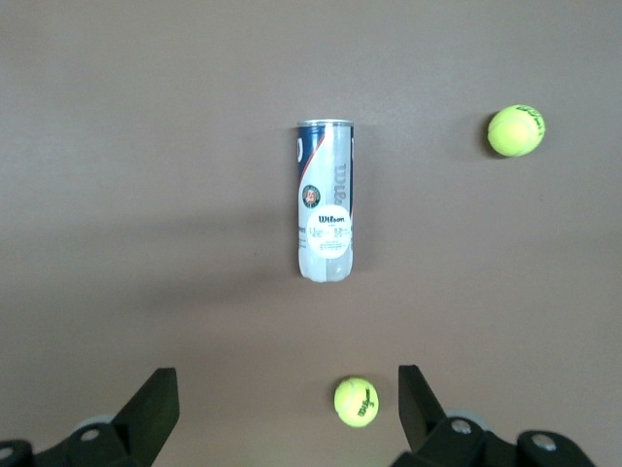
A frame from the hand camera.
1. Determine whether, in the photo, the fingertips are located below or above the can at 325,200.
below
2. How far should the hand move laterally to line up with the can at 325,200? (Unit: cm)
2.8 cm right
